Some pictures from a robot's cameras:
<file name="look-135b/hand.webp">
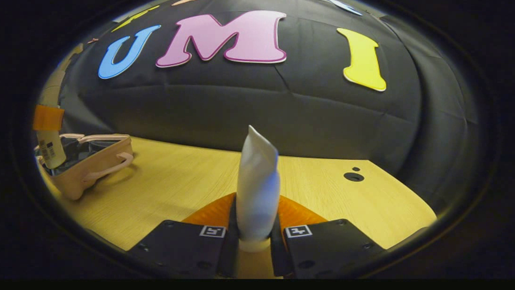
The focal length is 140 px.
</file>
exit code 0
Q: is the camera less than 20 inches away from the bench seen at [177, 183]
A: Yep
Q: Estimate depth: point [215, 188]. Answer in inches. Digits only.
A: 10
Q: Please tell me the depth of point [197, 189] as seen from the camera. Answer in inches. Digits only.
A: 9
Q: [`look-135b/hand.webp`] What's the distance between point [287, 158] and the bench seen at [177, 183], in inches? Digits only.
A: 13
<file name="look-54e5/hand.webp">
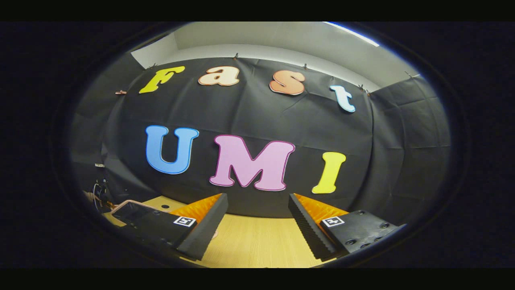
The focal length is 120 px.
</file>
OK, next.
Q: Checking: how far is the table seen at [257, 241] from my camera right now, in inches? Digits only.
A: 18
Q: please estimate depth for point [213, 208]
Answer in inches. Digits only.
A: 4
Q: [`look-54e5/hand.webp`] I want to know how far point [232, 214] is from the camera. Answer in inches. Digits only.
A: 25
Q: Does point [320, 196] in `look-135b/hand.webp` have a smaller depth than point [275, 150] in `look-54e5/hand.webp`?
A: Yep
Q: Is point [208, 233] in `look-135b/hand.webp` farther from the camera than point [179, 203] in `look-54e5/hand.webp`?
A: Nope
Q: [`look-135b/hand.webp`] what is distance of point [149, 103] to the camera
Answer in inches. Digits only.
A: 15
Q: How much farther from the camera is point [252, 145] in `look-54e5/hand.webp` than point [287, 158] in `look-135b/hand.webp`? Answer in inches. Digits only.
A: 4
